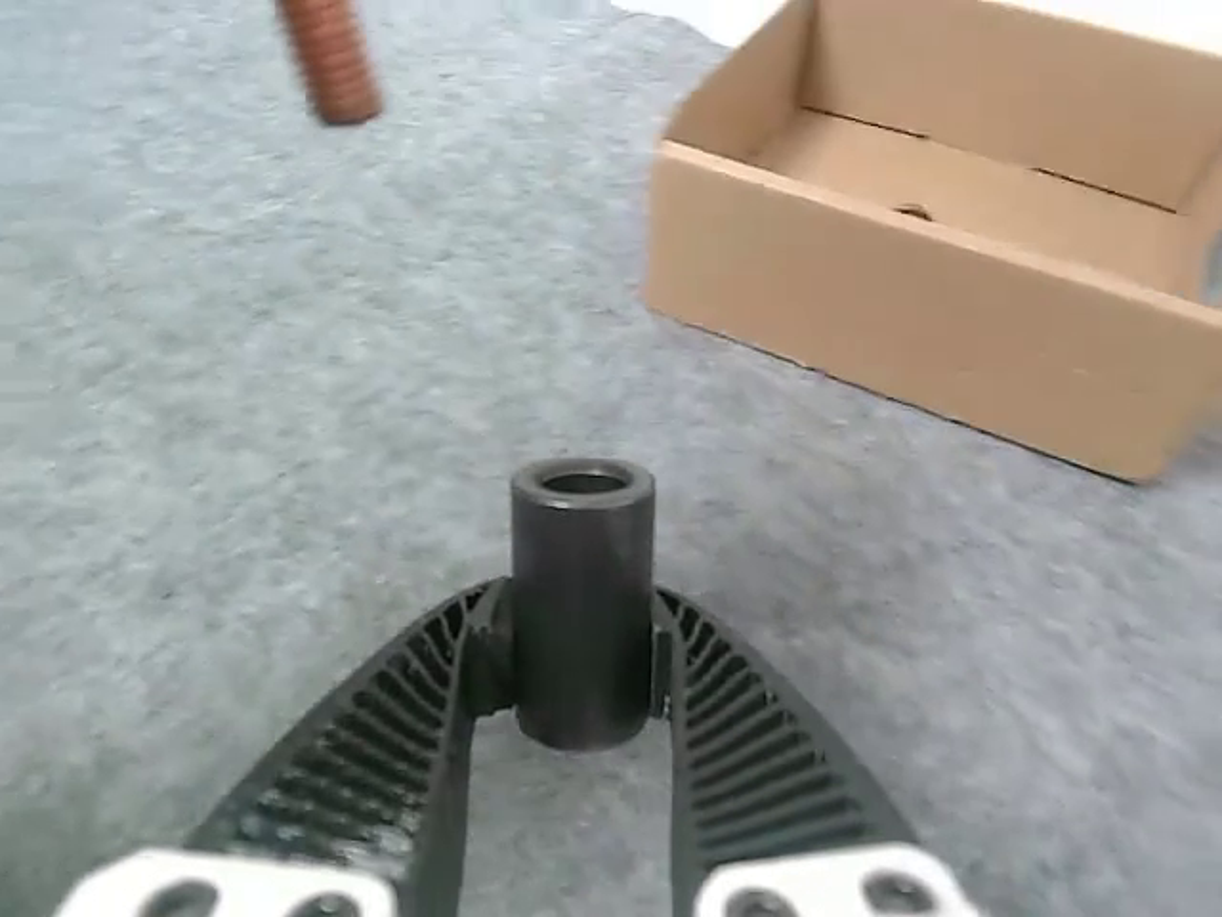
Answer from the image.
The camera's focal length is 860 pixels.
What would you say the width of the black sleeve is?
Probably around 20 mm.
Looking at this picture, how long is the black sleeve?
I'd say 43 mm.
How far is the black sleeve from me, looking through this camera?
Around 119 mm.
